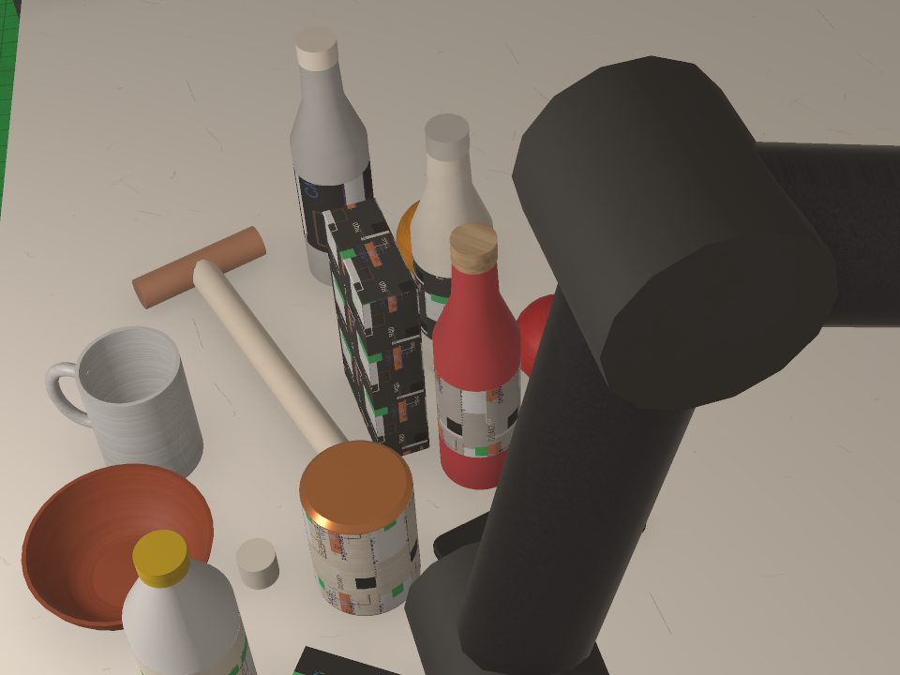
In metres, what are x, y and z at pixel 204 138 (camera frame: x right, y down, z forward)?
(-0.225, -0.183, 1.330)

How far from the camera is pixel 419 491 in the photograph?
1.064m

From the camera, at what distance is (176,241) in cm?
124.3

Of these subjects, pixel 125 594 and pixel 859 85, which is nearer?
pixel 125 594

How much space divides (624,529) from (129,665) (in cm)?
44.3

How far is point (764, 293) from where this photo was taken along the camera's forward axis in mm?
549

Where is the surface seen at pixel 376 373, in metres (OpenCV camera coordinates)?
(-0.051, 0.025, 1.005)

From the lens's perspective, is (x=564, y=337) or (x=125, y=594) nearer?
(x=564, y=337)

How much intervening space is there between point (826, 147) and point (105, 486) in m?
0.628

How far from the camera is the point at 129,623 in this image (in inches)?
32.80

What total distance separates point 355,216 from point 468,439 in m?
0.175

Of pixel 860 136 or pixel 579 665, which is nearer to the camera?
pixel 579 665

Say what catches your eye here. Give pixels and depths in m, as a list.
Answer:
- box [378,325]: 0.969 m

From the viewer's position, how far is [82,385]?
100.9 centimetres

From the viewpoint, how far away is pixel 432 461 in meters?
1.081

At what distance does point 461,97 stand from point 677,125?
0.812 m

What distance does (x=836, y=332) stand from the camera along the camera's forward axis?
1.151 meters

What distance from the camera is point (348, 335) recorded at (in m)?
1.056
